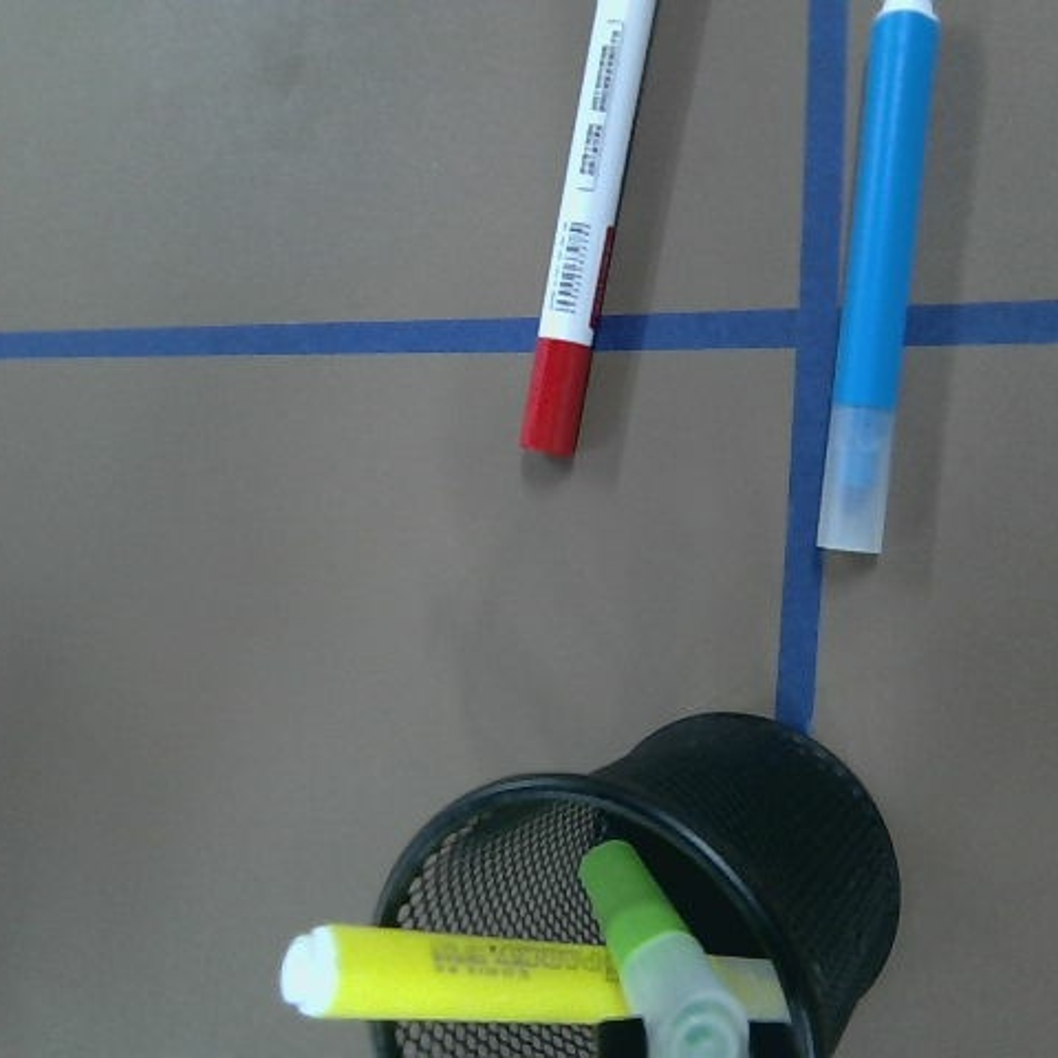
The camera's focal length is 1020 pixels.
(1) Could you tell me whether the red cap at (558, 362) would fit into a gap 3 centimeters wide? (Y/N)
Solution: Y
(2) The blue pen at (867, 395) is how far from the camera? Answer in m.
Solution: Approx. 0.241 meters
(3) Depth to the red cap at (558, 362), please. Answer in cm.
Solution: Approx. 27.6 centimeters
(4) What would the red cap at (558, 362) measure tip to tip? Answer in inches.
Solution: Approx. 1.2 inches
